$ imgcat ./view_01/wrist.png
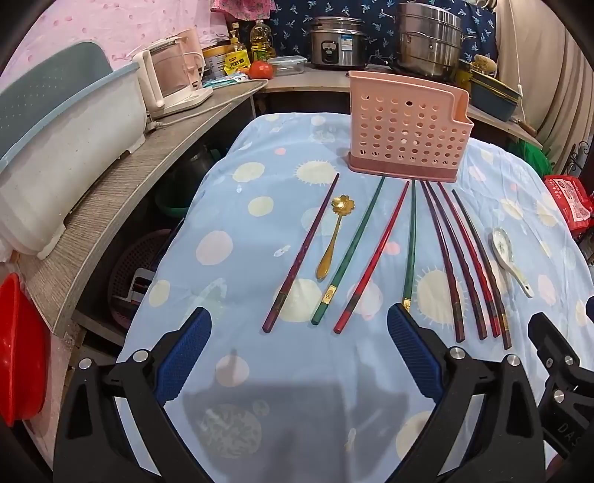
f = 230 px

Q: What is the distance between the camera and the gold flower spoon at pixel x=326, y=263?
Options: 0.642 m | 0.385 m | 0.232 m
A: 0.232 m
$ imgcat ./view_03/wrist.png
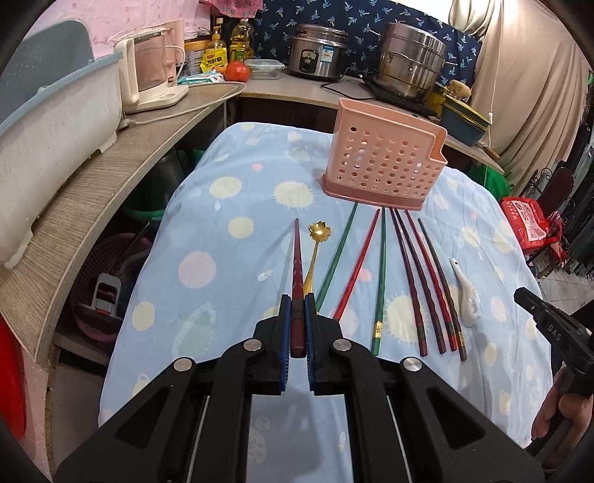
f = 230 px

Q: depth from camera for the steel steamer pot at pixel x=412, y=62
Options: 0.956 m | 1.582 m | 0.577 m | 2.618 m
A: 0.577 m
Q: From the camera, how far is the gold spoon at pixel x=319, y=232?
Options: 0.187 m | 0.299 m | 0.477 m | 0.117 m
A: 0.299 m
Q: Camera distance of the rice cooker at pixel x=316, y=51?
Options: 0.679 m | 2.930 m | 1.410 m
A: 0.679 m
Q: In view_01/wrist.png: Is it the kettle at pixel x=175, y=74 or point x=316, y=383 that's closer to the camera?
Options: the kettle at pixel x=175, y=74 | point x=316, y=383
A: point x=316, y=383
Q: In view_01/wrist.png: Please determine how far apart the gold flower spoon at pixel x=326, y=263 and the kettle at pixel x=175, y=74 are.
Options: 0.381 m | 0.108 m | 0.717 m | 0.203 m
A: 0.717 m
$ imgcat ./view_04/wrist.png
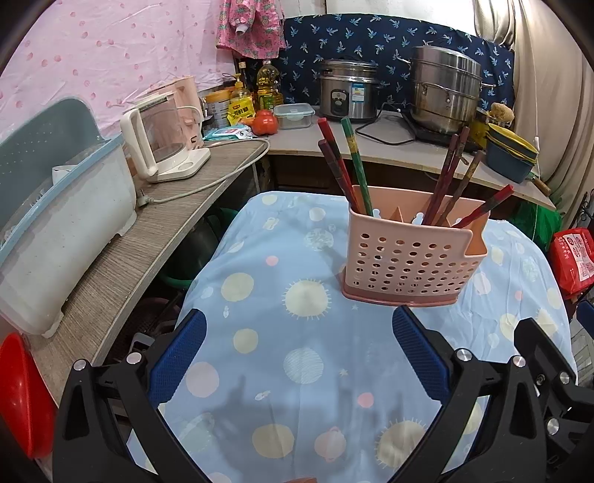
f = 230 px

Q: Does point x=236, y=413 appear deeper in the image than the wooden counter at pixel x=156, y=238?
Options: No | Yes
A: No
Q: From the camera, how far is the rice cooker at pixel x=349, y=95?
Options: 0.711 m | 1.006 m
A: 0.711 m
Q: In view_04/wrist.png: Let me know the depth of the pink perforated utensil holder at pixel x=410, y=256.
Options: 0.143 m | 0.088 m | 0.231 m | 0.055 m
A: 0.231 m
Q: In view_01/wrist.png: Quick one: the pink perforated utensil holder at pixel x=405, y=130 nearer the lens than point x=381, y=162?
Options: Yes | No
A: Yes
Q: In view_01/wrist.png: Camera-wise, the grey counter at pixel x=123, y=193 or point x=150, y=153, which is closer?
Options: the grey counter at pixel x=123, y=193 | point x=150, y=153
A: the grey counter at pixel x=123, y=193
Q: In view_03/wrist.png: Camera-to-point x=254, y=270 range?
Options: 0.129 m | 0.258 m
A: 0.258 m
